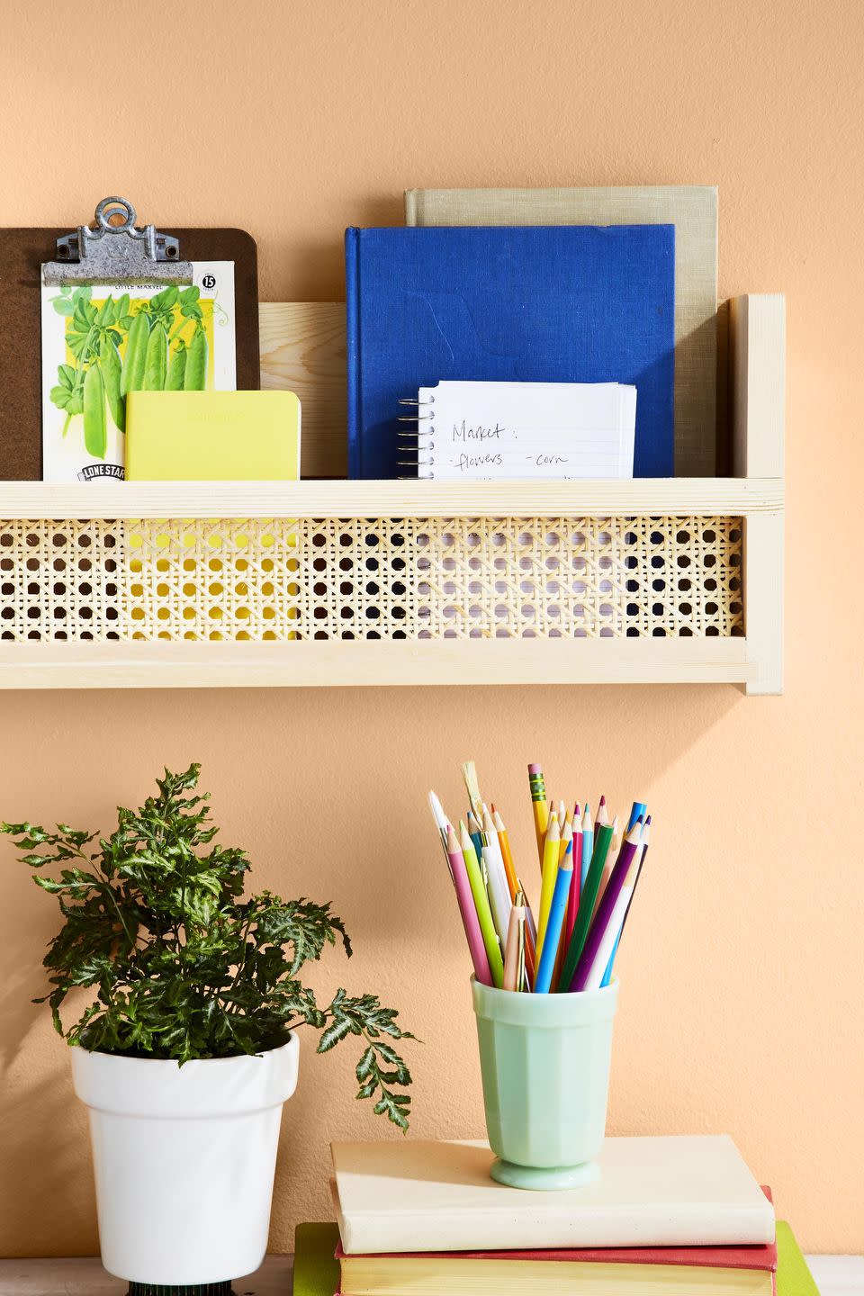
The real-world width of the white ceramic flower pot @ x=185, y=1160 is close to 10.2 centimeters.
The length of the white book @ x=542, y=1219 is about 19.4 centimeters.
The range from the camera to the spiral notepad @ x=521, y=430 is 86.2 centimeters.
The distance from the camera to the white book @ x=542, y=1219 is 82.0 centimeters.
